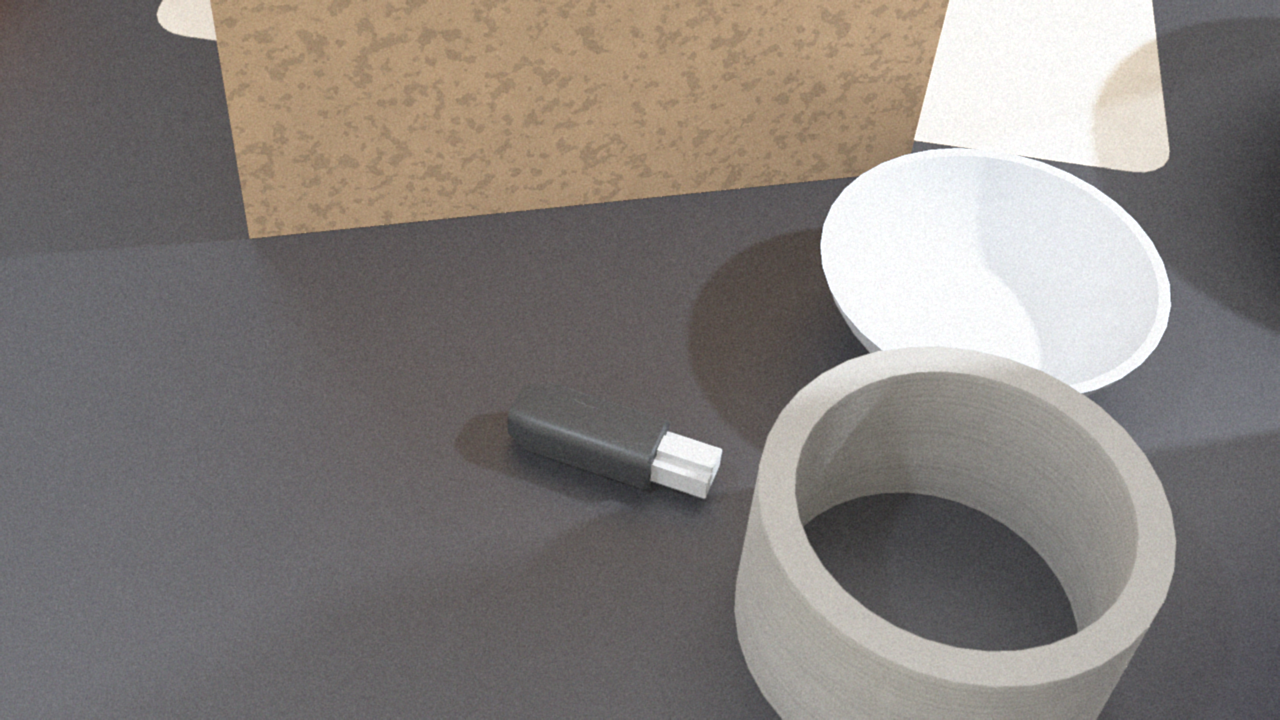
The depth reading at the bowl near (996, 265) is four hundred sixty-four millimetres.
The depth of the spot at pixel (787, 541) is three hundred forty-one millimetres.
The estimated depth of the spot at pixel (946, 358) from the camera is three hundred seventy-nine millimetres.
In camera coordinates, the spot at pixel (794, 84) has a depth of four hundred fifty-eight millimetres.
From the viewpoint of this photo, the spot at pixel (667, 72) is four hundred forty-five millimetres away.
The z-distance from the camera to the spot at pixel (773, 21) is four hundred thirty-nine millimetres.
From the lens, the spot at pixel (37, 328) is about four hundred thirty millimetres away.
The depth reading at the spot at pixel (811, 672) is three hundred forty-five millimetres.
